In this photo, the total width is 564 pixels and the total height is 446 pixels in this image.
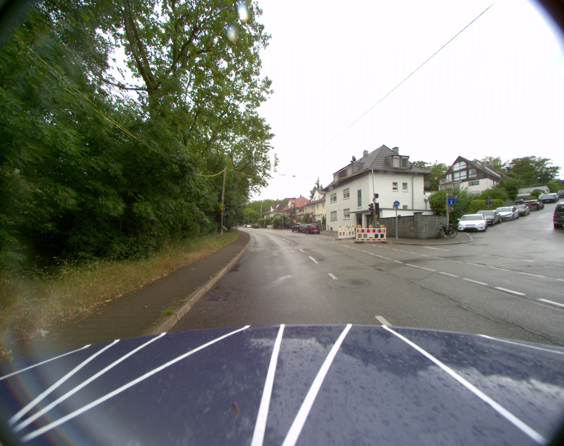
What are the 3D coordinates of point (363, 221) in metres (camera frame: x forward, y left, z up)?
(23.79, -9.59, 0.49)

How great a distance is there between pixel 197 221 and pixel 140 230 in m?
2.88

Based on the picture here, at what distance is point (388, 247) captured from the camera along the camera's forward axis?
1251cm

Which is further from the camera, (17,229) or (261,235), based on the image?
(261,235)

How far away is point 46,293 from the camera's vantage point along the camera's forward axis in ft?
12.7

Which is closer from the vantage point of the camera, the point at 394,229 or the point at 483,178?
the point at 394,229

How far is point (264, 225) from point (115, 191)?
240ft

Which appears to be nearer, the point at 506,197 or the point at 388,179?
the point at 388,179

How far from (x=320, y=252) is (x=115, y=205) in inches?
346

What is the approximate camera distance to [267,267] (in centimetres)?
772

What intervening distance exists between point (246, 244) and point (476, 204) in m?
28.6

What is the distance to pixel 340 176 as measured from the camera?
3111cm

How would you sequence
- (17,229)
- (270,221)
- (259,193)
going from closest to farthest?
(17,229)
(259,193)
(270,221)

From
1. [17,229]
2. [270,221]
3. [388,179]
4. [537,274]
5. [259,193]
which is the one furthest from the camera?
[270,221]

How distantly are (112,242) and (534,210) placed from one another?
5082 centimetres

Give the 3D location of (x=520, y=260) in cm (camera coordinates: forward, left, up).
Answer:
(753, -902, -134)

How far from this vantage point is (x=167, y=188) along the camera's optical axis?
5.71 metres

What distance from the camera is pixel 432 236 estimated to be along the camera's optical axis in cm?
1427

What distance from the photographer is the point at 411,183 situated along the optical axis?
24982 millimetres

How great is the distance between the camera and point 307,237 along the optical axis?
22245 millimetres

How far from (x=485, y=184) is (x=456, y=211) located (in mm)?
41590

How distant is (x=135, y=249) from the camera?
6899 mm

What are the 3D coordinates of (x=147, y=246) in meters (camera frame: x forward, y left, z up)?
(7.37, 5.05, -0.79)
